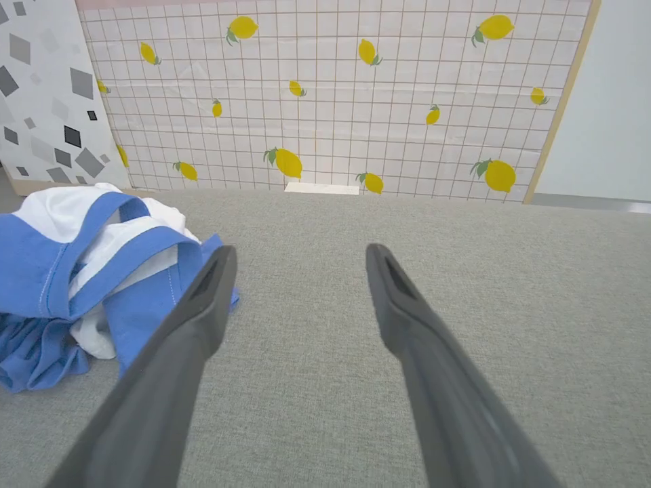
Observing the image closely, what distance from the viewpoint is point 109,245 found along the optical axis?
213 millimetres

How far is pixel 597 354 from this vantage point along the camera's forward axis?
0.856 feet

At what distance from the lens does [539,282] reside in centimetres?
32.4

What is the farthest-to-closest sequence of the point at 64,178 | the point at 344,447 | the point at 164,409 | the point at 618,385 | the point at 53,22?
1. the point at 64,178
2. the point at 53,22
3. the point at 618,385
4. the point at 344,447
5. the point at 164,409

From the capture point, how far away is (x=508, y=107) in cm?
83.4

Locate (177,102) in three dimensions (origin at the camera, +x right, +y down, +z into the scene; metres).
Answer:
(-0.424, -0.407, 0.896)

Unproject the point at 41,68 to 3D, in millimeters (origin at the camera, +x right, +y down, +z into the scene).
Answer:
(-837, -522, 855)

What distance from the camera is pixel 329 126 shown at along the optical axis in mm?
901

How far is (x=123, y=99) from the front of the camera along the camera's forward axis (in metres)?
0.899

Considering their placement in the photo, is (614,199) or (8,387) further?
(614,199)

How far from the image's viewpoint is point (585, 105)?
96.8cm

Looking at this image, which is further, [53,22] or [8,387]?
[53,22]

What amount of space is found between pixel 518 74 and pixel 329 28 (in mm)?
449

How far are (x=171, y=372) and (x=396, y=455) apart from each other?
18.6cm

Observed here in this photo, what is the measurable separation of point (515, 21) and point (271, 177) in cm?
69.8

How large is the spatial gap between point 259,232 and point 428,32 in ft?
2.214

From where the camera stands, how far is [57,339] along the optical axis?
0.715ft

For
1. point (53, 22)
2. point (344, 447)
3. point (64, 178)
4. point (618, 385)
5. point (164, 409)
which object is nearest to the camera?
point (164, 409)

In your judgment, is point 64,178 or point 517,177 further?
point 64,178

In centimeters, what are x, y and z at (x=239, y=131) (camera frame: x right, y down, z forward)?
(-24.9, -32.6, 93.1)

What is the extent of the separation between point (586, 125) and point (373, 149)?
0.622 meters

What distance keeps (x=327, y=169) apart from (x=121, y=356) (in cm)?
82.6

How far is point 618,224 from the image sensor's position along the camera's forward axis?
41.9 centimetres
